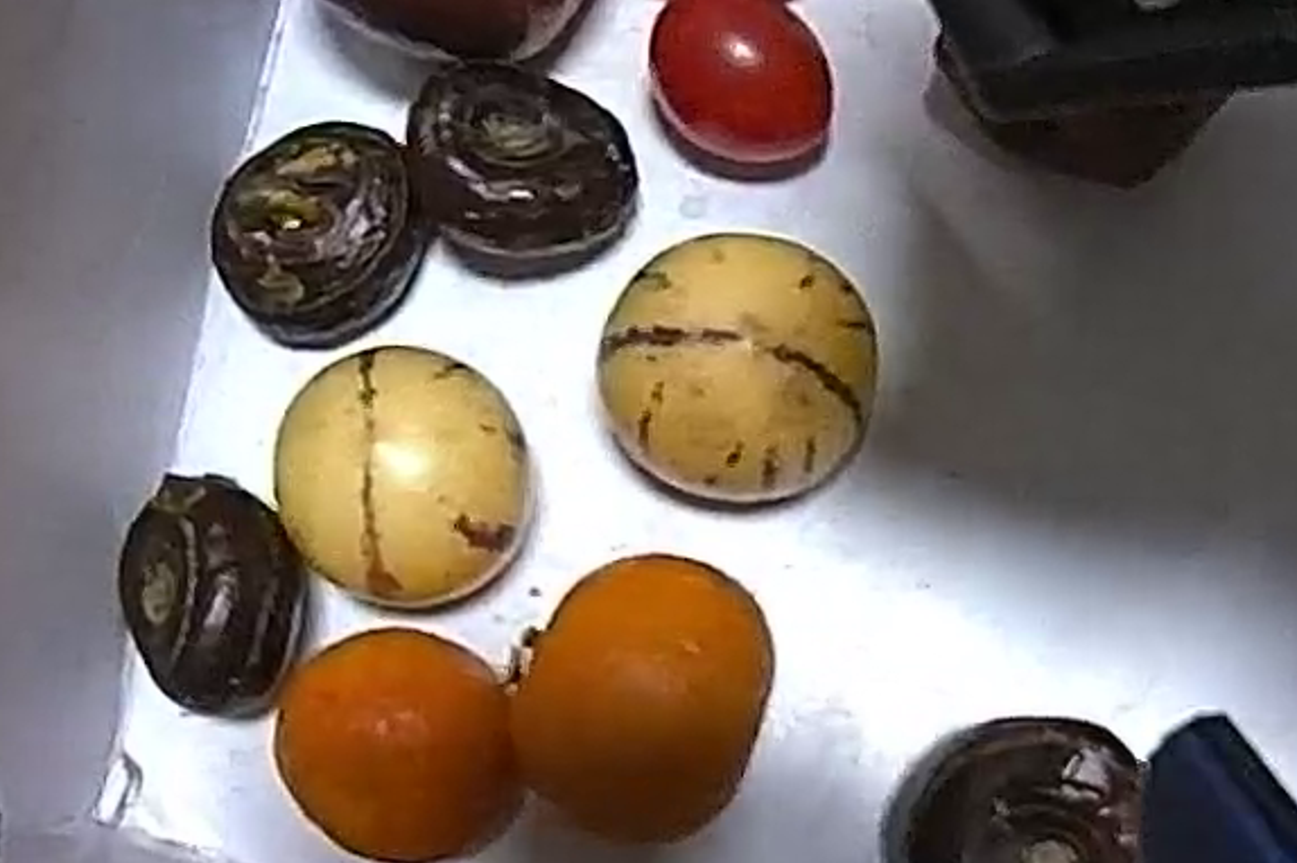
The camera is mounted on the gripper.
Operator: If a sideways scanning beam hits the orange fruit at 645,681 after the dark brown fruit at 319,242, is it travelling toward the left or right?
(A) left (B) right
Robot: B
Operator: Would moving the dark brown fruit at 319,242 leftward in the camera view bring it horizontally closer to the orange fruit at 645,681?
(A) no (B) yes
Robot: A
